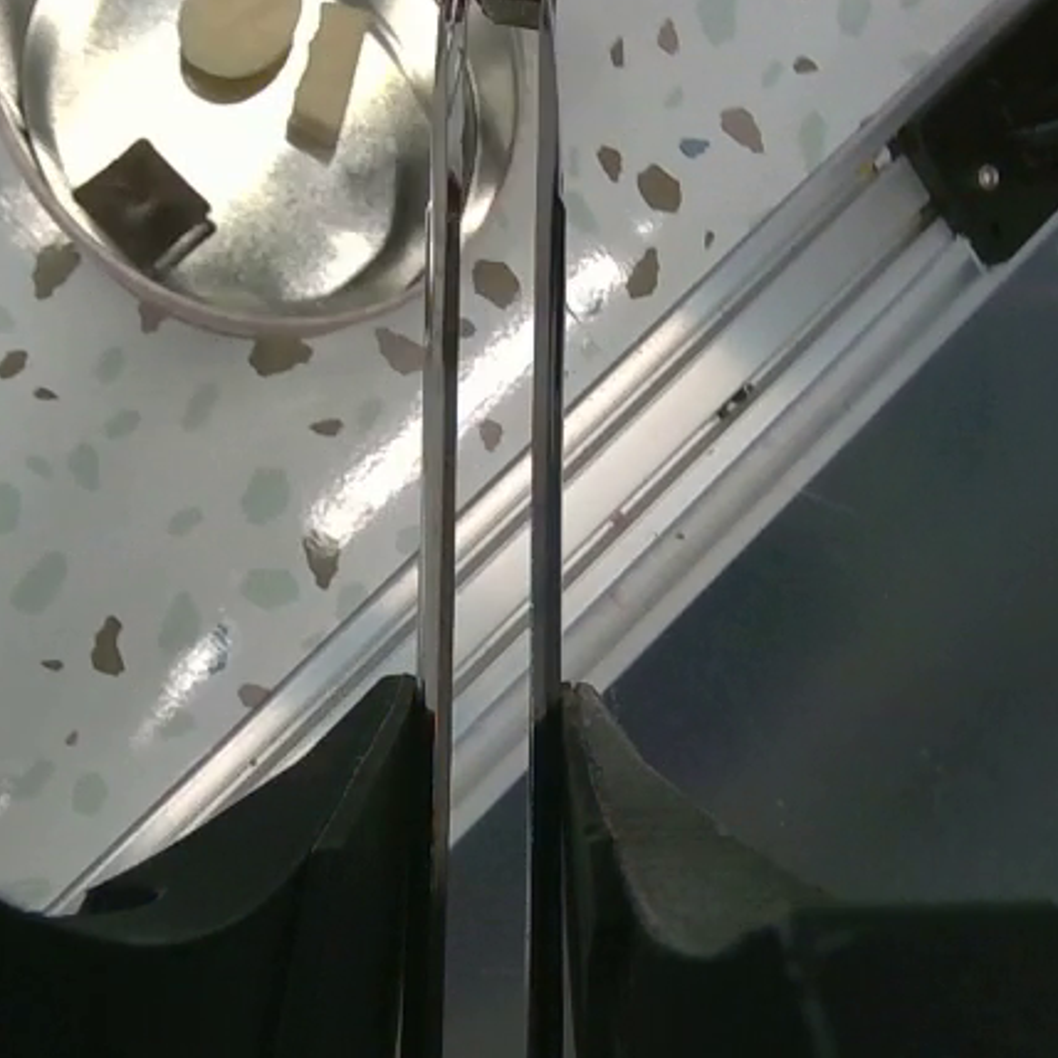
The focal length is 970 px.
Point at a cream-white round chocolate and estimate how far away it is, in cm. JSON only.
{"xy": [241, 3], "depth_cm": 26.9}
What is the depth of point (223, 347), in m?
0.306
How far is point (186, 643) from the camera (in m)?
0.317
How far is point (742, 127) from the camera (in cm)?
35.3
